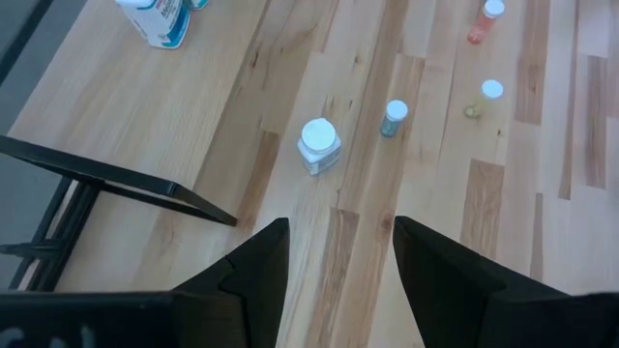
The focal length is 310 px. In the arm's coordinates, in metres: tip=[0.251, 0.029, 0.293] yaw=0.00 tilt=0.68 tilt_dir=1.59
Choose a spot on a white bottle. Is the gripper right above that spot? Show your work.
White bottle: at (319, 144)
Spot straight below the gripper: (325, 271)
Offset right in the image ≈ -0.006 m
Offset up in the image ≈ 0.136 m
Image right, in the arm's axes = (cos(yaw), sin(yaw)) = (cos(0.00), sin(0.00)) = (1.000, 0.000)
Image up, in the arm's axes = (-sin(yaw), cos(yaw)) = (0.000, 1.000)
Move = offset right · image right + offset up · image up = -0.006 · (1.000, 0.000) + 0.136 · (0.000, 1.000) = (-0.006, 0.136) m
New position = tip + move = (0.251, 0.029) + (-0.006, 0.136) = (0.245, 0.165) m
Length of the move = √((-0.006)² + 0.136²) = 0.136 m
Lined up (within 0.02 m)? 0.136 ≥ 0.02, so no
